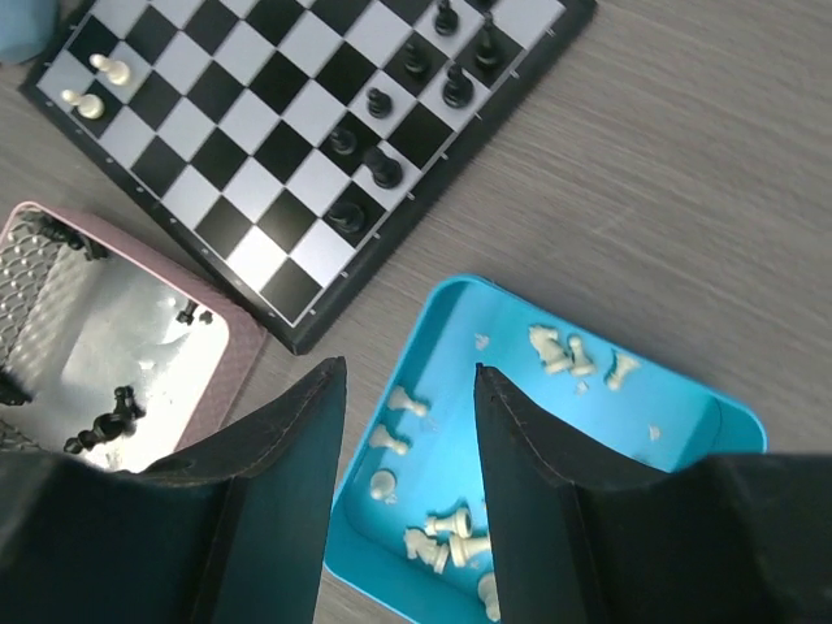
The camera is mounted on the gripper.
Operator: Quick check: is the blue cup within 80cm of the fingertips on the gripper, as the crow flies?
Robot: Yes.
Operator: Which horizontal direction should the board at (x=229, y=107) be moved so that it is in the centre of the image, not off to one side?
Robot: right
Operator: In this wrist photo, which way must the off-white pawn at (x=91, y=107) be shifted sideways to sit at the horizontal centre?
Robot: right
